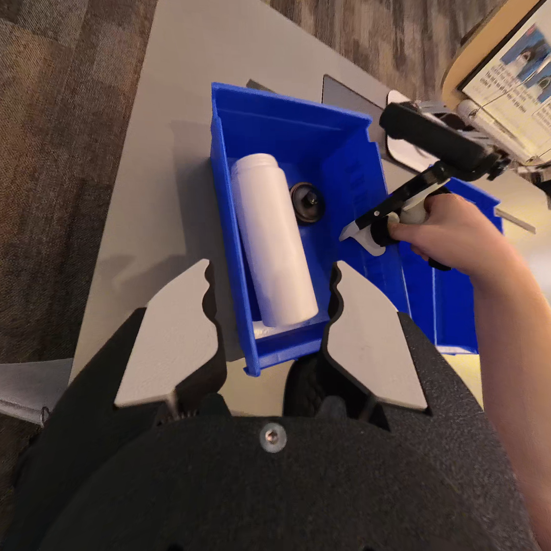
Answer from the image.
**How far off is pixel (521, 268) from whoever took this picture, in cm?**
22

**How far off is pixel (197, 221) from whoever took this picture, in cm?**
30

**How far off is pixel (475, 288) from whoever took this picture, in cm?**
25

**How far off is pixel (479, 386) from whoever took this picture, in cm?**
51

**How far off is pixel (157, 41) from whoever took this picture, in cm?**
31

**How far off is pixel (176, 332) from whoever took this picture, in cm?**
8

